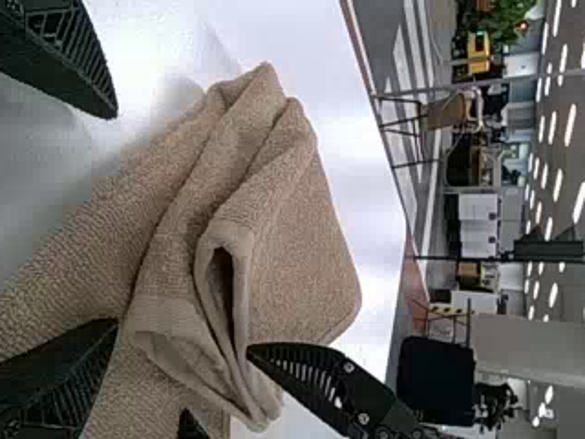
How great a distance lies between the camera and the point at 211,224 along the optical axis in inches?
7.24

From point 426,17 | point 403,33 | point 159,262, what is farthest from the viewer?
point 426,17

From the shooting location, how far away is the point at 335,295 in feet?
0.98

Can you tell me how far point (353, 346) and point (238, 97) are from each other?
386 mm

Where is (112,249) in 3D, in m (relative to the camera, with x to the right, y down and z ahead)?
(-0.079, 0.013, 0.170)

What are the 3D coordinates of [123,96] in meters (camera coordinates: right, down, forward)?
(-0.083, -0.061, 0.189)

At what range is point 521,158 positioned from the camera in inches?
323.88

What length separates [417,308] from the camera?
547.4 centimetres

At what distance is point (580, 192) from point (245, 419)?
8462 mm

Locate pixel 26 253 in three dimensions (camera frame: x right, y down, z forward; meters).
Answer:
(-0.104, 0.013, 0.149)

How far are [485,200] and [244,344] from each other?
28.057ft

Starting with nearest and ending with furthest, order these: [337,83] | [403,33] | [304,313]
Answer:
[304,313]
[337,83]
[403,33]

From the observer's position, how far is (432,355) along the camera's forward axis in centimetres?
411.8

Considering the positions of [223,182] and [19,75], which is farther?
[223,182]

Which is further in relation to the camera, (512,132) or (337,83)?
(512,132)

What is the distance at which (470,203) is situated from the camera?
26.218 ft

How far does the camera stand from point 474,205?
797.1cm

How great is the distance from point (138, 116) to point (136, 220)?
56 millimetres

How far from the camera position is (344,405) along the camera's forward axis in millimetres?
196

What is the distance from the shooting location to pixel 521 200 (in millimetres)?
8293

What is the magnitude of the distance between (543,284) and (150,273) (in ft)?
30.71

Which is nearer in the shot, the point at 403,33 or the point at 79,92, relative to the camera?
the point at 79,92

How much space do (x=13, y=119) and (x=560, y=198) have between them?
934.5 centimetres
